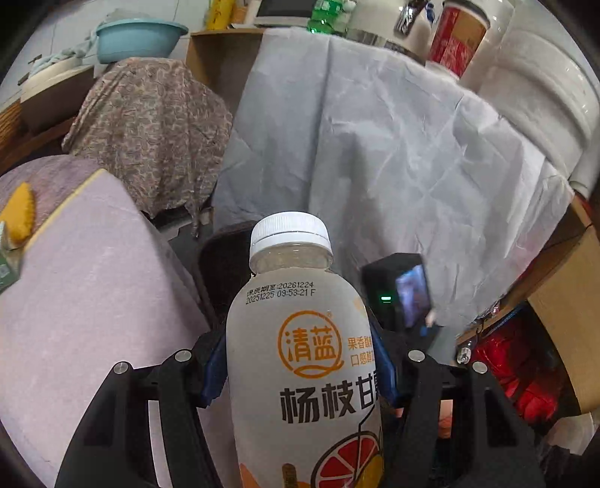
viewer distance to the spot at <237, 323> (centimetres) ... 7.7
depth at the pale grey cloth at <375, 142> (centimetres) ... 32.6
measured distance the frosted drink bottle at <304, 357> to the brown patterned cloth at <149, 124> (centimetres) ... 74.2
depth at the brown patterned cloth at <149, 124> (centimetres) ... 49.3
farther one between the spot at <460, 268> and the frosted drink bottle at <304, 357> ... spot at <460, 268>
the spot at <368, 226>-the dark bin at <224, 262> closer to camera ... spot at <368, 226>
